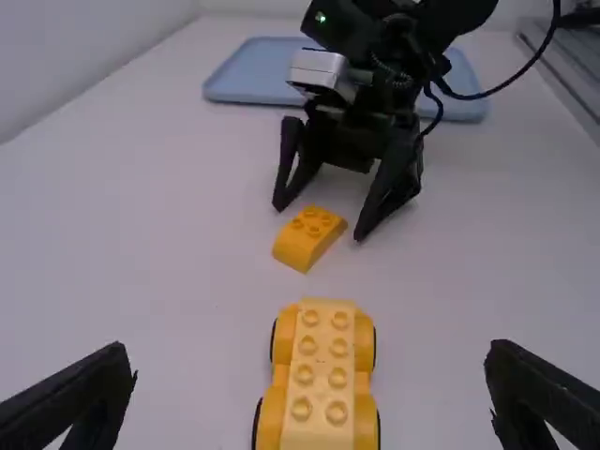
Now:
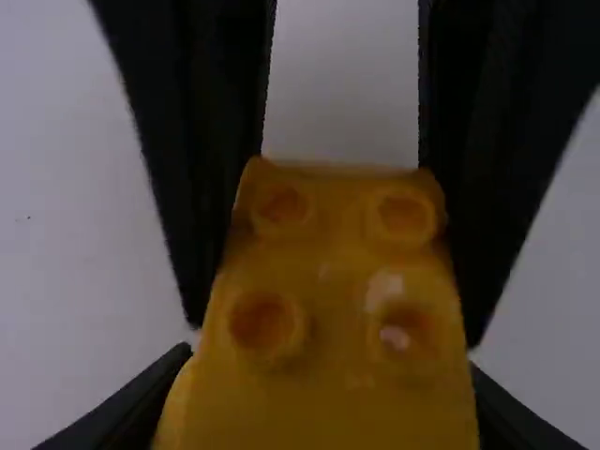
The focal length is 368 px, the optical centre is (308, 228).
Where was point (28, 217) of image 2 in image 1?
[218, 309]
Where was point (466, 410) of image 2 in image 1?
on the gripper
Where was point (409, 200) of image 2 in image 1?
moved
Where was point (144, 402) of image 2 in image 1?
on the gripper
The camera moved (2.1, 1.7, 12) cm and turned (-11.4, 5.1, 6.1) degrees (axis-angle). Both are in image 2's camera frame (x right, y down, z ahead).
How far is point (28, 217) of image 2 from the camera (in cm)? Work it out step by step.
Same point in image 1: (218, 309)
Lens distortion: small
With the camera's turn undone = (218, 309) rotated by (11.4, -5.1, -6.1) degrees = (191, 246)
Shift in x = 191 - 28 = 163 px
Pixels from centre = 191 - 308 = -117 px
Depth = (focal length * move right - pixels from centre * move ahead) / shift = (368 * 2.1 - (-117) * 12) / 163 = (772.8 - (-1404)) / 163 = 2176.8 / 163 = 13.4 cm
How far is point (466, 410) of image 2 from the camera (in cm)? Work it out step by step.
Same point in image 1: it moves with the camera, so can't triangulate
Depth by eye: about 4.4 cm
